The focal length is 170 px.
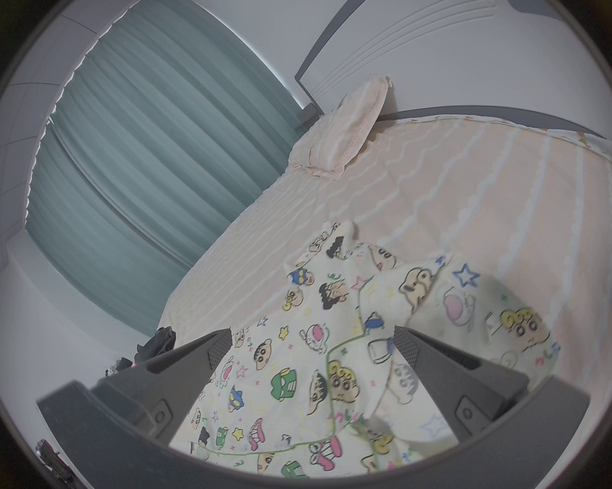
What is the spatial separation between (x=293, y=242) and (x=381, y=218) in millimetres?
220

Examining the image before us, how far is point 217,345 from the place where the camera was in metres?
0.07

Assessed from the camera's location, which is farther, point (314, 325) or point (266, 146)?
point (266, 146)

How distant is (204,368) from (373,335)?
15.3 centimetres

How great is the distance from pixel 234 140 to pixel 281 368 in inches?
58.55

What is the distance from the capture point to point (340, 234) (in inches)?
11.91

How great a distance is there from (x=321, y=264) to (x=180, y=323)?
792 millimetres

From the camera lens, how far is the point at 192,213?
1309 mm

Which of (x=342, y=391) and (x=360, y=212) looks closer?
(x=342, y=391)

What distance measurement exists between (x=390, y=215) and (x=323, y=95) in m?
0.93

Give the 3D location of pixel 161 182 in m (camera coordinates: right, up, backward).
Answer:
(-1.185, 0.509, -1.111)

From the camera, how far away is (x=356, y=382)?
140 millimetres

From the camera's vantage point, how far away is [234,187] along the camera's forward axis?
1.34m

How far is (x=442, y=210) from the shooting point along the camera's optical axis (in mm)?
210

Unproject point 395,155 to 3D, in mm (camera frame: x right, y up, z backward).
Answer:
(224, 226, -373)

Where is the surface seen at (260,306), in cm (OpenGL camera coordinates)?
(-9.8, -13.2, -35.2)

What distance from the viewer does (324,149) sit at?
21.35 inches

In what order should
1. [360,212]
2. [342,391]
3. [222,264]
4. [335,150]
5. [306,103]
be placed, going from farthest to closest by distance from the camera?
[306,103]
[222,264]
[335,150]
[360,212]
[342,391]

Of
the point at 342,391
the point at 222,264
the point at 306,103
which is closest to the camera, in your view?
the point at 342,391

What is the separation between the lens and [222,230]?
146.1 centimetres

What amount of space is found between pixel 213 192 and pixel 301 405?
4.946ft

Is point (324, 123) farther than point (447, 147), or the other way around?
point (324, 123)

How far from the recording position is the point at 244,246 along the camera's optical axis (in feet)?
2.17
